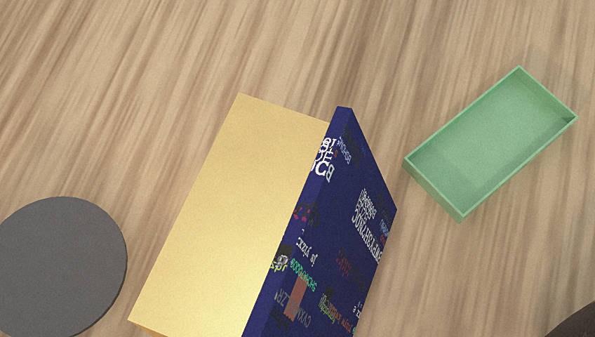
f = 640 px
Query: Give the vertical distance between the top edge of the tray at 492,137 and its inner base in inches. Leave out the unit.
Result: 0.4
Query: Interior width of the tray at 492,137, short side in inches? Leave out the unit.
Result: 1.9
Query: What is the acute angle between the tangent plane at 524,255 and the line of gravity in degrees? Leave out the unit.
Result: 90
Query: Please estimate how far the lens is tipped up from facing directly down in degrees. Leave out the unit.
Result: 23
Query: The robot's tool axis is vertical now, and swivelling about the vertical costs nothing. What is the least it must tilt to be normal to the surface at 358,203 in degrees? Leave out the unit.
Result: 71
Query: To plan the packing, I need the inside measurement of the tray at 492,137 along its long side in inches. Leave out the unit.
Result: 4.0
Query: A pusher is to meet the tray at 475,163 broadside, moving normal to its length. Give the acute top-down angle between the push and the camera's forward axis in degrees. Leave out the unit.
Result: 40
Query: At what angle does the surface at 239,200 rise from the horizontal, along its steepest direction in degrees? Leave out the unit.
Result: 0
